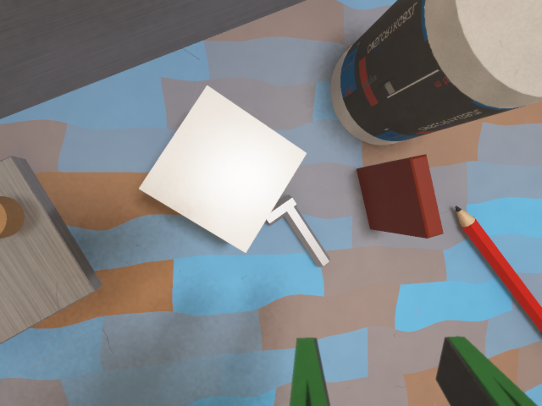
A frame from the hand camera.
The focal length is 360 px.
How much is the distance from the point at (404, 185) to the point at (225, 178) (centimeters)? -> 9
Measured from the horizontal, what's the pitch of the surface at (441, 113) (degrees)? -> 90
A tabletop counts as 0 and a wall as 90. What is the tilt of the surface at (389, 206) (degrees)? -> 90
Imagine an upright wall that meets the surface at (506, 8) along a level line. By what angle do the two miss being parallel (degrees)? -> 33
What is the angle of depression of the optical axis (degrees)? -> 78
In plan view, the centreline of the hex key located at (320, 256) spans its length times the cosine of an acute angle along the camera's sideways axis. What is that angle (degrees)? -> 56
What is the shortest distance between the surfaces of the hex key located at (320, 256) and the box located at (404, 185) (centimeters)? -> 3
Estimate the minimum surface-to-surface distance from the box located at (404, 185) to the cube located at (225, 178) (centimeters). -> 5
